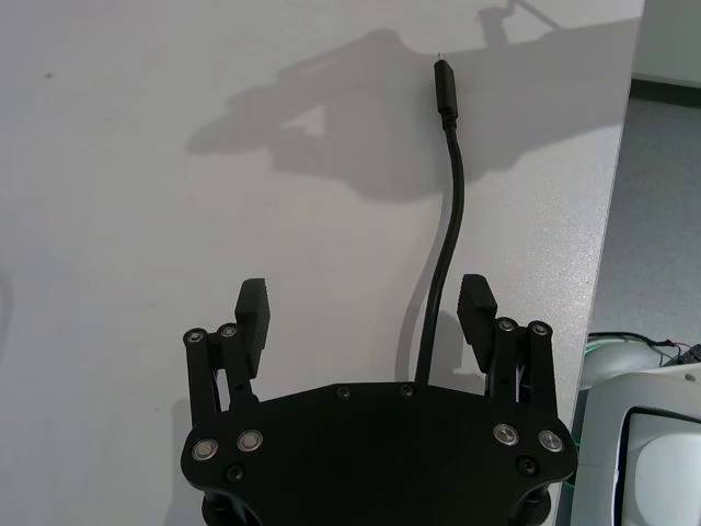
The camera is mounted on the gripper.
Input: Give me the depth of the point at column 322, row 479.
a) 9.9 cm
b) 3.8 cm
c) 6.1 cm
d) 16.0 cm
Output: a
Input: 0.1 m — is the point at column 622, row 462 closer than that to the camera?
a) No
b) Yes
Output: a
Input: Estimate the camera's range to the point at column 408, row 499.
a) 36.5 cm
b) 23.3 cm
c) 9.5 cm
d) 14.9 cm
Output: c
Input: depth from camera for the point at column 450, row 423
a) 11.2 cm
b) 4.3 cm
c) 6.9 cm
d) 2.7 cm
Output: a
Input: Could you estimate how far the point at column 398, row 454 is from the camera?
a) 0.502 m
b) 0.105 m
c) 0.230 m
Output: b
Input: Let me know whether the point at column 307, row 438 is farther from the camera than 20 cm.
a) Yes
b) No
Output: b
